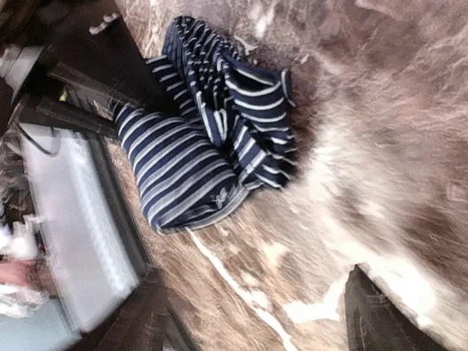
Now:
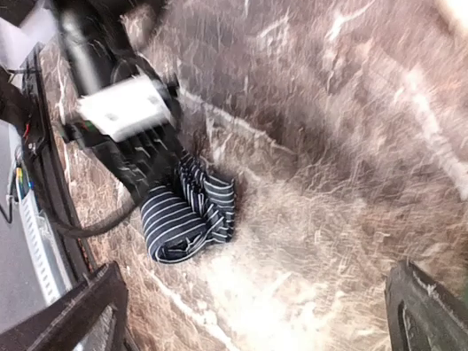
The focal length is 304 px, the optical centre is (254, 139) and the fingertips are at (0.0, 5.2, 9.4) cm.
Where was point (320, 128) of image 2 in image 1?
out of view
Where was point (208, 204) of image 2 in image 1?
[239, 128]
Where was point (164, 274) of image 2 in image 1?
[199, 228]
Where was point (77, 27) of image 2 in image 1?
out of view
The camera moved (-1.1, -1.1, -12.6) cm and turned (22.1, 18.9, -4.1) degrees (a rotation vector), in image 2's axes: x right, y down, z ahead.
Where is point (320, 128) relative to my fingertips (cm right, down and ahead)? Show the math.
Same point in image 1: out of view, so can't triangulate
Depth by eye ≈ 24.9 cm
Right of the camera = (x - centre x) * depth / focal length = (320 - 254) * 24.9 / 304 = 5.4 cm
Down from the camera = (y - centre y) * depth / focal length = (128 - 139) * 24.9 / 304 = -0.9 cm
Offset = (right, down, depth) - fingertips = (5.4, -0.9, 24.9) - (0.0, 5.2, 9.4) = (5.4, -6.1, 15.5) cm
Between the fingers? no
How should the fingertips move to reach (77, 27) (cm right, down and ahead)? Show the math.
Same point in image 1: out of view, so can't triangulate
Depth by eye ≈ 18.2 cm
Right of the camera ≈ -12.6 cm
Down from the camera ≈ -7.9 cm
Offset = (right, down, depth) - fingertips = (-12.6, -7.9, 18.2) - (0.0, 5.2, 9.4) = (-12.6, -13.1, 8.8) cm
Between the fingers? no
